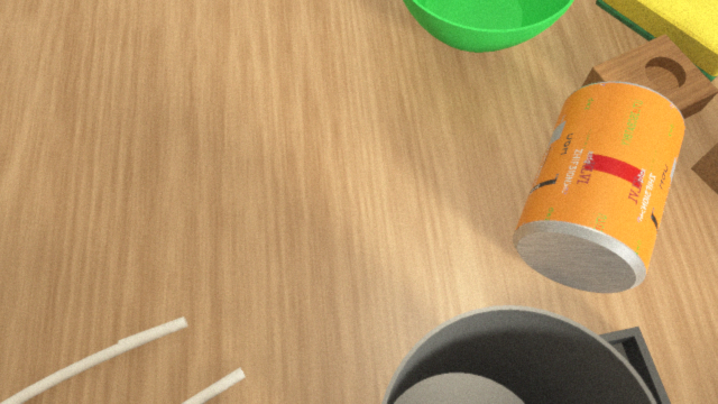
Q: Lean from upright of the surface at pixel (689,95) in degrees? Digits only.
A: 90
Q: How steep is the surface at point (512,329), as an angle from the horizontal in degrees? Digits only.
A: 90
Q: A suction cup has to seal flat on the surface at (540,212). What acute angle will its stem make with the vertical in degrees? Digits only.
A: 55
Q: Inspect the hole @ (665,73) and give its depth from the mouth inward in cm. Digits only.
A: 1
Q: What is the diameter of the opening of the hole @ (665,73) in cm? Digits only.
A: 3
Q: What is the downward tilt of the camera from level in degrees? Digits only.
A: 64
